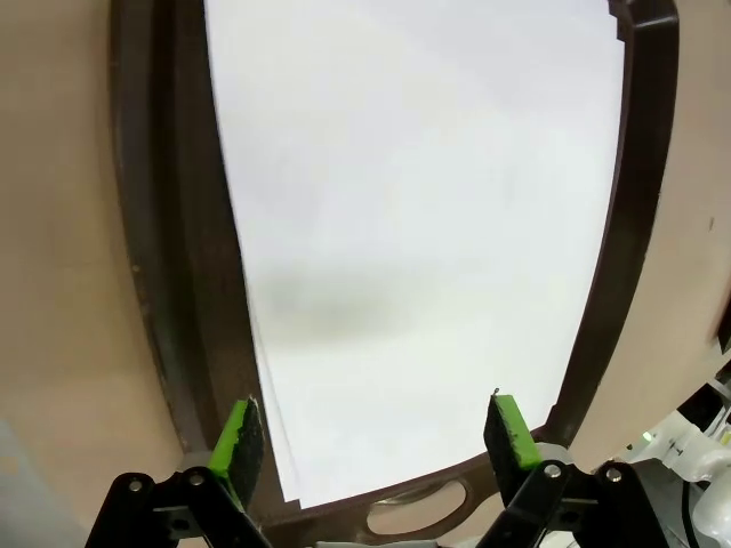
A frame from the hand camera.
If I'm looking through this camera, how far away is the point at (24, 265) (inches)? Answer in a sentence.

The point at (24, 265) has a depth from the camera of 5.1 in.

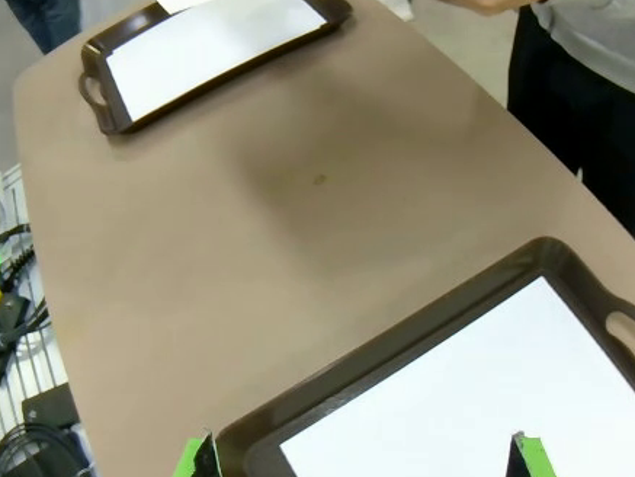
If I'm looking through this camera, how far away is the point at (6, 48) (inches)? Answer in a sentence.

The point at (6, 48) has a depth from the camera of 102.3 in.

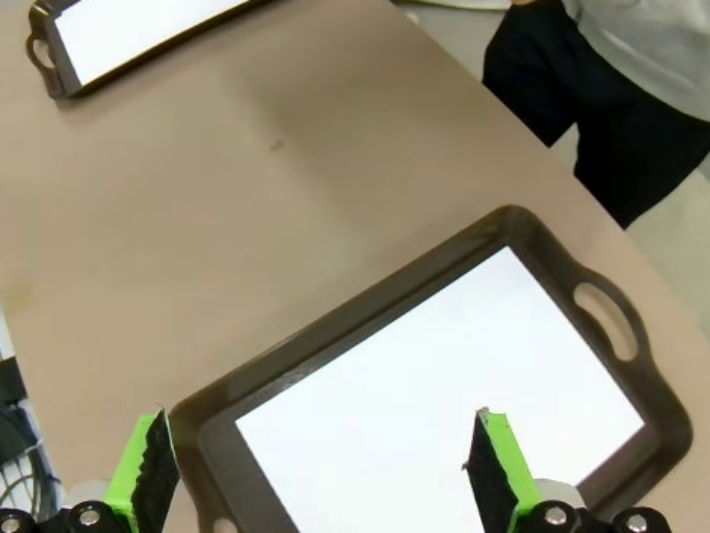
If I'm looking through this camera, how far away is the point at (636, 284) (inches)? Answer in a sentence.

The point at (636, 284) has a depth from the camera of 19.4 in.

